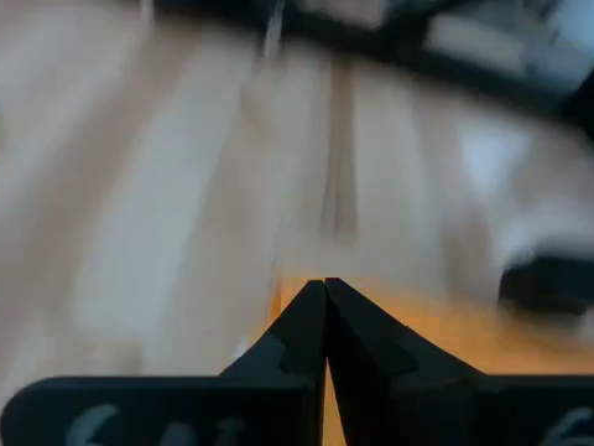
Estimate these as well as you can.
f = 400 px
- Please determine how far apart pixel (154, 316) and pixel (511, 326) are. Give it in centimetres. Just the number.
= 17.5
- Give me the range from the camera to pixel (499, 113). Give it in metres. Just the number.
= 0.377
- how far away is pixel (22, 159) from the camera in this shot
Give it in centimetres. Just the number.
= 19.4
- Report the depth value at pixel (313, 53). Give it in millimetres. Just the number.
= 358
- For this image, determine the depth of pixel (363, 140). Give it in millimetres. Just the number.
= 287
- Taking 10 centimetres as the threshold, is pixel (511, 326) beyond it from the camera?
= Yep
